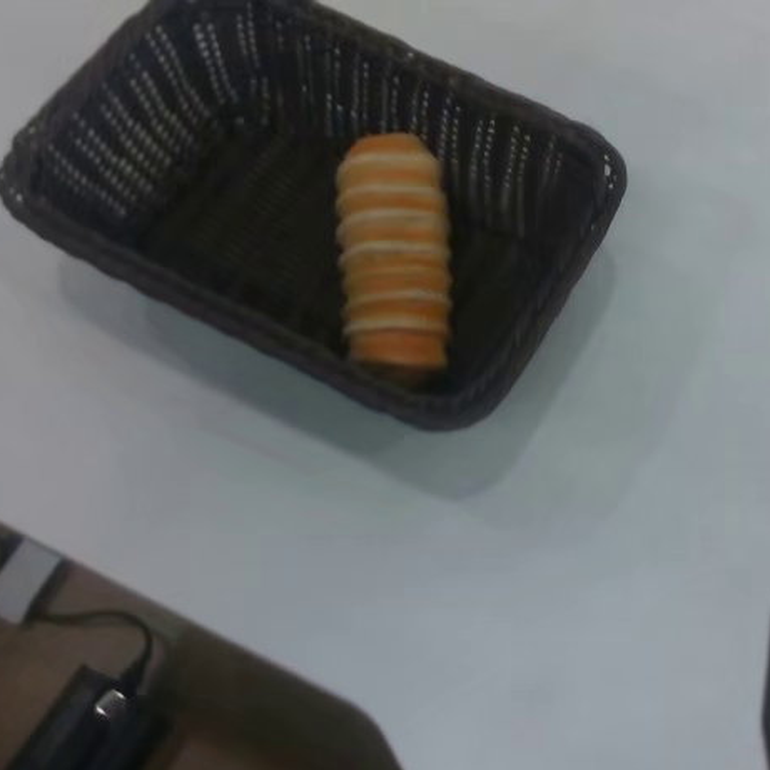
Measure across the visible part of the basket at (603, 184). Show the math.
Real span ≈ 29.7 cm
Edge pixels: (81, 66), (562, 308)
Span in the image = sqrt((562 - 81)^2 + (308 - 66)^2) = 538 px
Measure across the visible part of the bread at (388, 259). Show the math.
Real span ≈ 6.1 cm
Edge pixels: (340, 261), (450, 258)
Span in the image = sqrt((450 - 340)^2 + (261 - 258)^2) = 110 px
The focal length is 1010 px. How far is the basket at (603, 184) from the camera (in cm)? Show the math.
Distance = focal length * real span / span in the image = 1010 * 29.7 / 538 = 55.8 cm
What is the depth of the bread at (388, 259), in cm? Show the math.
Distance = focal length * real span / span in the image = 1010 * 6.1 / 110 = 56.0 cm
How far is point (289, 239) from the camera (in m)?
0.620
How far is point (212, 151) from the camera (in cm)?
64.5
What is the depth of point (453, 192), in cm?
61.4
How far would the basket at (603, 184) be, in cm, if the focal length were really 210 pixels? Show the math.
Distance = focal length * real span / span in the image = 210 * 29.7 / 538 = 11.6 cm
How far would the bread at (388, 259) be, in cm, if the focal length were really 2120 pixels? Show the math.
Distance = focal length * real span / span in the image = 2120 * 6.1 / 110 = 117.6 cm
